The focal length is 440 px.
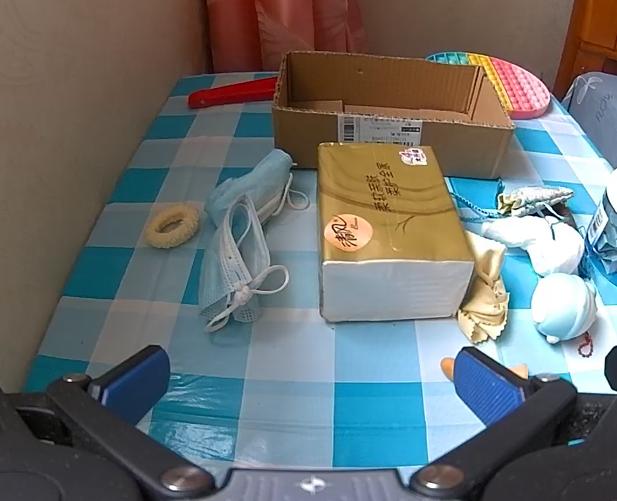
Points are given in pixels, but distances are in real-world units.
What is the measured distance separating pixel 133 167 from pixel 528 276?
1.291 ft

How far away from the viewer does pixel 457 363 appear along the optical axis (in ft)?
0.446

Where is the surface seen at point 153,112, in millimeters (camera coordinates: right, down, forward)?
(-193, -172, 502)

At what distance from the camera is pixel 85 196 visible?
355 millimetres

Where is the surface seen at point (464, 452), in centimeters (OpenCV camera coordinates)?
(2.7, 3.5, 6.6)

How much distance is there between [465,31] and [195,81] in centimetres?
92.1

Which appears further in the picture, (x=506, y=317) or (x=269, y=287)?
(x=269, y=287)

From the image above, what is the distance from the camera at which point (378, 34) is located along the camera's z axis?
3.764ft

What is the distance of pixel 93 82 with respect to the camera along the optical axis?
0.345m

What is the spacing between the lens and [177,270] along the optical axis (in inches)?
13.01

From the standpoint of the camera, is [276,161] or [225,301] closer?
[225,301]

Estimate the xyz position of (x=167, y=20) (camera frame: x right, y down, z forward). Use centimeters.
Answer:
(-19.0, -30.8, 50.5)

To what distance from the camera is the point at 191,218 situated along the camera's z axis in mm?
351

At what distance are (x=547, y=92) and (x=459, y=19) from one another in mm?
710

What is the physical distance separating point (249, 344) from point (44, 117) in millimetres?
230

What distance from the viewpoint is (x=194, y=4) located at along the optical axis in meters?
0.606

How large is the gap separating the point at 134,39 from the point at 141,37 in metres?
0.021

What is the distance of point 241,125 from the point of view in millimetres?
483

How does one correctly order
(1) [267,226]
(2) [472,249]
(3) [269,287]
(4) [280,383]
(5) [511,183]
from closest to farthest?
(4) [280,383] < (2) [472,249] < (3) [269,287] < (1) [267,226] < (5) [511,183]

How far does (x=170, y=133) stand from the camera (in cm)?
47.6

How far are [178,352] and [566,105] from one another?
120.9 cm

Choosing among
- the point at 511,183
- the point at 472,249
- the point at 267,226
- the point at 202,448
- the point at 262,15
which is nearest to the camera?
the point at 202,448

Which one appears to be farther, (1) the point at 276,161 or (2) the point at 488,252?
(1) the point at 276,161
